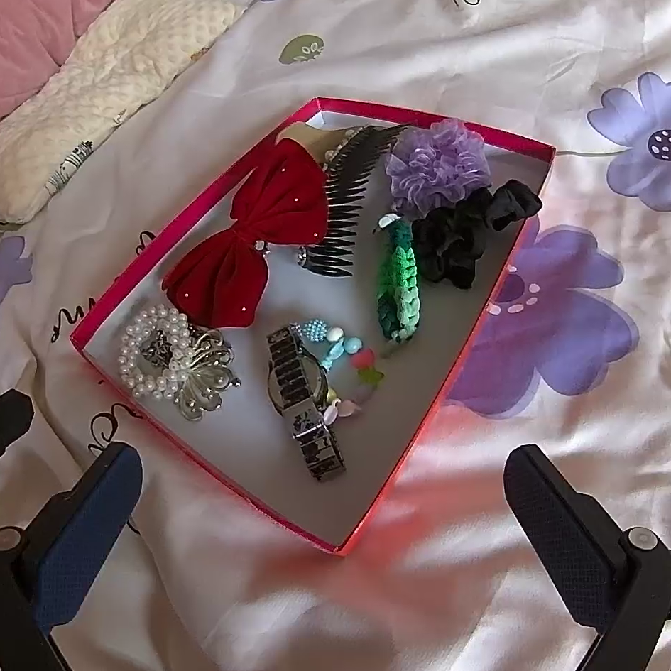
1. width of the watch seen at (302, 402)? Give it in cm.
Probably around 2.5 cm.
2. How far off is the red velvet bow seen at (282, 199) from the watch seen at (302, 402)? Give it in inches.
Around 4.9 in.
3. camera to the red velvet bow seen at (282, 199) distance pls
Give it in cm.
I'd estimate 25.4 cm.
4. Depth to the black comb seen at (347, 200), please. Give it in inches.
About 9.8 in.
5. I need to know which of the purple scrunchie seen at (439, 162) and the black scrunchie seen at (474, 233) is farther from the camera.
My answer is the purple scrunchie.
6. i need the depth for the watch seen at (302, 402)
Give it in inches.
The camera is 7.8 in from the watch seen at (302, 402).
